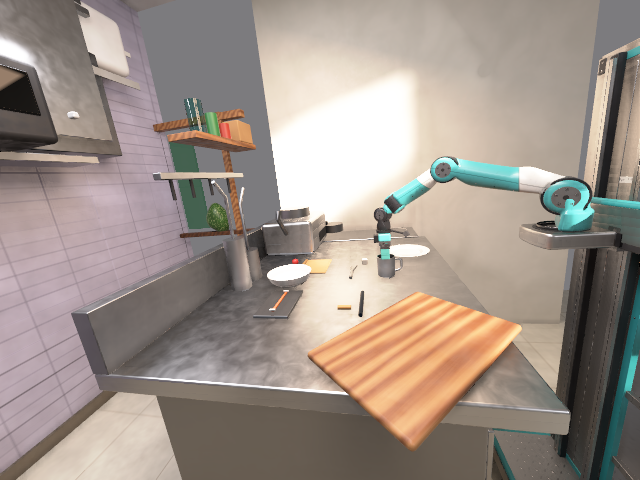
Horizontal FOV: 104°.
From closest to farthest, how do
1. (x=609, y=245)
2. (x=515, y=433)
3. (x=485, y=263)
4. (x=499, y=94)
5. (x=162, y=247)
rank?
1. (x=609, y=245)
2. (x=515, y=433)
3. (x=499, y=94)
4. (x=485, y=263)
5. (x=162, y=247)

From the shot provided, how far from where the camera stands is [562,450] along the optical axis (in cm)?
104.9

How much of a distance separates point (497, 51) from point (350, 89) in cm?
102.6

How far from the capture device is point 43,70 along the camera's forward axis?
4.499ft

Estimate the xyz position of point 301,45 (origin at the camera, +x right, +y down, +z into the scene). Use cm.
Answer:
(-14.5, -152.6, 198.6)

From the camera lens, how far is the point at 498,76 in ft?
5.87

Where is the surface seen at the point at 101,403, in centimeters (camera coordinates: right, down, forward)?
(-153.9, 115.2, 178.3)

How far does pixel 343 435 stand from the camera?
72.6 centimetres

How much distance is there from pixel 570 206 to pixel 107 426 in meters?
2.60

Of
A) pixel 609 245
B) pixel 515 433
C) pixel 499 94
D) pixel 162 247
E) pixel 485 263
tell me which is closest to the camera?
pixel 609 245

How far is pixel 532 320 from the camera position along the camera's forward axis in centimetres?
215.4

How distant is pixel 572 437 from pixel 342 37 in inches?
103.64

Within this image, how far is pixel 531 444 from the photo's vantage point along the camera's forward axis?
1.13 m

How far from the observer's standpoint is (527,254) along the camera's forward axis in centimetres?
203.5

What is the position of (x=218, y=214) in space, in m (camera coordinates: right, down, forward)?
(-0.973, -0.244, 2.427)

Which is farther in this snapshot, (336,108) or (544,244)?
(336,108)

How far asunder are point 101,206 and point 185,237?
79.1cm

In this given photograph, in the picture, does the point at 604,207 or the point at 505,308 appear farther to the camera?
the point at 505,308

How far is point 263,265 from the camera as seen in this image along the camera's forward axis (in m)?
1.58

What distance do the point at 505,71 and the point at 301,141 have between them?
1547 mm

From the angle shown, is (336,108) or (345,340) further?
(336,108)

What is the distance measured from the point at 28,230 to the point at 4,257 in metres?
0.18

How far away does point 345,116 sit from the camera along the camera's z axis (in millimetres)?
2050
